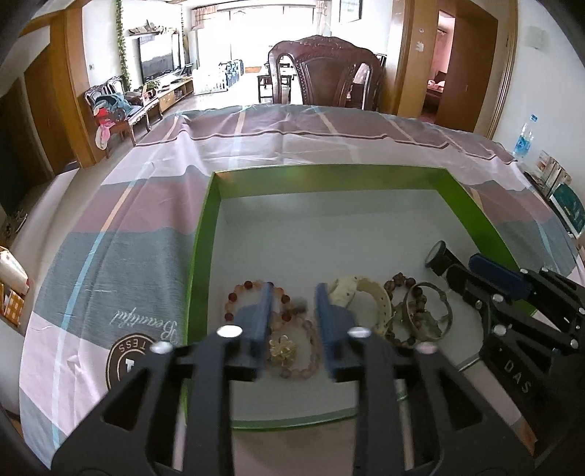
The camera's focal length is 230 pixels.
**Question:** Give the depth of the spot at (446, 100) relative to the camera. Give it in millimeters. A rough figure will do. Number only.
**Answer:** 2222

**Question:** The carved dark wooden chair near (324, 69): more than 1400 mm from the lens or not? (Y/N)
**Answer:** N.

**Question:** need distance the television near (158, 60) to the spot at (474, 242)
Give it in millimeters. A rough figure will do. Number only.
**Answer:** 4956

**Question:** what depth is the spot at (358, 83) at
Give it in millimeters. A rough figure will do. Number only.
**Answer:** 2122

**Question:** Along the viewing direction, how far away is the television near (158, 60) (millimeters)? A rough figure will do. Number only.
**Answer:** 2737

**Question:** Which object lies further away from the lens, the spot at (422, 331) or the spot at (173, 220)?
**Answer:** spot at (173, 220)

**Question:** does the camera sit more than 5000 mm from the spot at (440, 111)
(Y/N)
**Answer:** N.

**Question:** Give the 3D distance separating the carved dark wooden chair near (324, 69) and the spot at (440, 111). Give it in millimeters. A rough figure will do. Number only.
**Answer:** 2883

